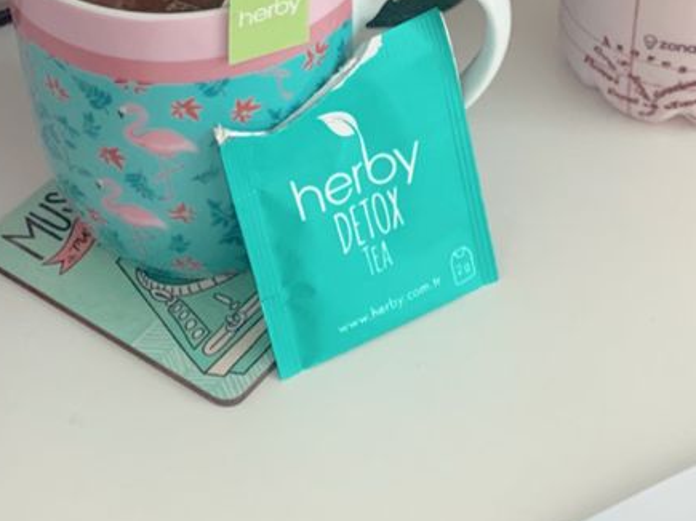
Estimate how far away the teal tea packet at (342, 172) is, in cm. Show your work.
Endpoints: (371, 37), (442, 308)
Real size ≈ 8.3 cm
Size in pixels = √((442 − 371)² + (308 − 37)²) = 280 px
Focal length ≈ 1580 px
Depth = focal length × real size ÷ size in pixels = 1580 × 8.3 ÷ 280 = 46.8 cm
